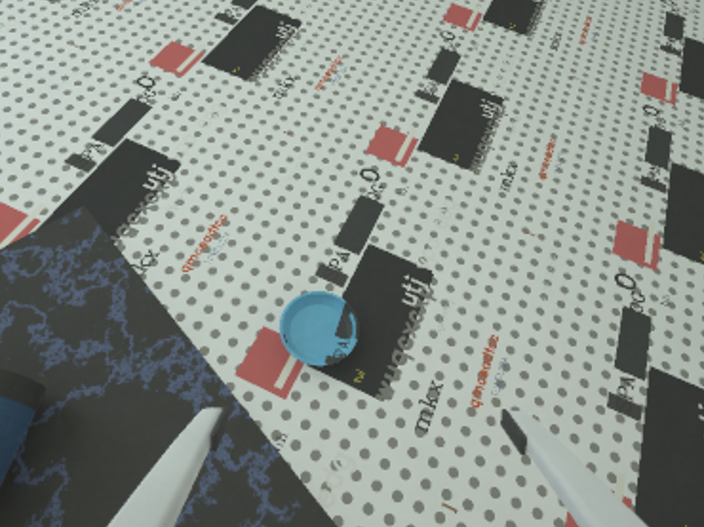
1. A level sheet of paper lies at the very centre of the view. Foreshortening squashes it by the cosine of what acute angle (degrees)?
31
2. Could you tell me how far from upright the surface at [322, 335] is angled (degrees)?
90
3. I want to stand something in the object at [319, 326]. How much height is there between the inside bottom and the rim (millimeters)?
8
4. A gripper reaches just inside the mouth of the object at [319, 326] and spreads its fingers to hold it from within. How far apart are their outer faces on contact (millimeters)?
57
